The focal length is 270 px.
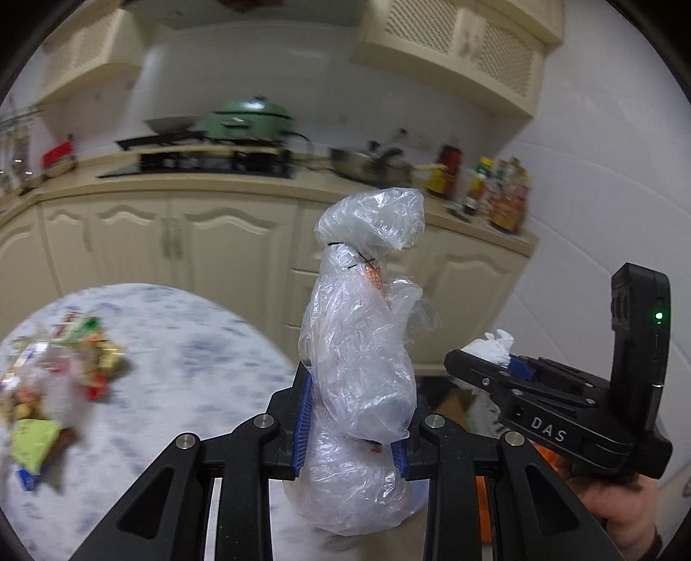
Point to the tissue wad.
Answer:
(494,345)

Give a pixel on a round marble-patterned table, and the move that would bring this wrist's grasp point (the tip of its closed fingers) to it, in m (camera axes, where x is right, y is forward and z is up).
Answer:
(182, 367), offset (-0.186, 0.144, -0.044)

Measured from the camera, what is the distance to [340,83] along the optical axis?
2.956ft

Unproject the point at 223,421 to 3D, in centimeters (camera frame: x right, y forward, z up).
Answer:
(-11.8, 23.6, -12.1)

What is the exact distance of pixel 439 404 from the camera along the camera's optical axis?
1.041 meters

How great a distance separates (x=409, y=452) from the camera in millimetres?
74

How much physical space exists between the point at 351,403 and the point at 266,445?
0.031 meters

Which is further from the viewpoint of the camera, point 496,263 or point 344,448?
point 496,263

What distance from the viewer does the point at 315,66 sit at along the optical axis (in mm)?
843

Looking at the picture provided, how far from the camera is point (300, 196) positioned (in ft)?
2.257

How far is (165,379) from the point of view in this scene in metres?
0.256

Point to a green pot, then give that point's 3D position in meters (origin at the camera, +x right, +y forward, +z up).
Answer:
(248, 119), at (-0.264, 0.626, 0.519)

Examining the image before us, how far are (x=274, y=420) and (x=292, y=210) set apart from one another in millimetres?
702

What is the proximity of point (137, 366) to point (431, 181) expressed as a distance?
1.169 m

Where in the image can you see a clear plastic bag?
[360,358]

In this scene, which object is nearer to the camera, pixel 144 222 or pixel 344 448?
pixel 344 448

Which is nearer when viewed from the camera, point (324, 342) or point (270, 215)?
point (324, 342)

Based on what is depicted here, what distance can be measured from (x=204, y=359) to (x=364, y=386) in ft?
0.887

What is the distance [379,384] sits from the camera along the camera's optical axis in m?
0.086

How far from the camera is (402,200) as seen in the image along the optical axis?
4.54 inches

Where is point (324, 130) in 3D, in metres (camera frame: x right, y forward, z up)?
(-0.075, 1.034, 0.747)
